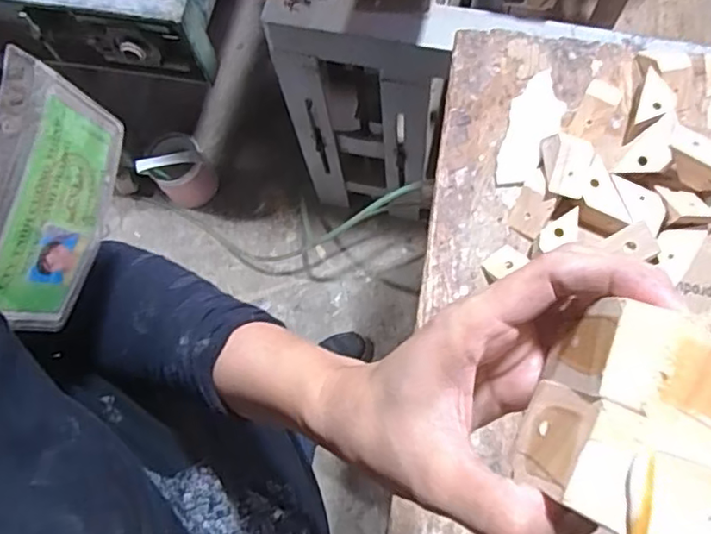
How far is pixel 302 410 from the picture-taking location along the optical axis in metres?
0.285

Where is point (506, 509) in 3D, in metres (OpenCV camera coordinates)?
(0.051, 0.079, 0.212)

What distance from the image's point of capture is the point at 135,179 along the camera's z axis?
4.628ft

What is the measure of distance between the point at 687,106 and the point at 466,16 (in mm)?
315

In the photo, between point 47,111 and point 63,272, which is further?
point 63,272

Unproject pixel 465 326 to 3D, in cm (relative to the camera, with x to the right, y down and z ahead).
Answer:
(4.3, 2.2, 23.5)

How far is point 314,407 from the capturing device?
0.282 metres

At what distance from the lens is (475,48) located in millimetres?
682

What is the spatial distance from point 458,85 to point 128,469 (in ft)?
1.808

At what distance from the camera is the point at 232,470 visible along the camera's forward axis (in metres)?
0.426

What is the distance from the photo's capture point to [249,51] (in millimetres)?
1585

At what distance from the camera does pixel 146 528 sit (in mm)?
246

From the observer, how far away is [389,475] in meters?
0.246

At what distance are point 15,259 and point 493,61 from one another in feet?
1.891

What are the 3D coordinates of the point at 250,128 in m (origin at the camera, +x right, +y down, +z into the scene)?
(-0.261, -0.350, 1.493)

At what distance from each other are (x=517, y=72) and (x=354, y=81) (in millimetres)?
566

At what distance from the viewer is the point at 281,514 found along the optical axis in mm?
429

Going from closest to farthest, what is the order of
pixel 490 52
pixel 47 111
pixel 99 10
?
1. pixel 47 111
2. pixel 490 52
3. pixel 99 10

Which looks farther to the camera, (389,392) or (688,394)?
(389,392)

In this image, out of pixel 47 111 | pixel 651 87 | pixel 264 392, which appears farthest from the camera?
pixel 651 87

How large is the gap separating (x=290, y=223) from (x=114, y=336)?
1.118 m

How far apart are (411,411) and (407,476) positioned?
0.023 metres

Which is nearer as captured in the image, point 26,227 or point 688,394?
point 688,394
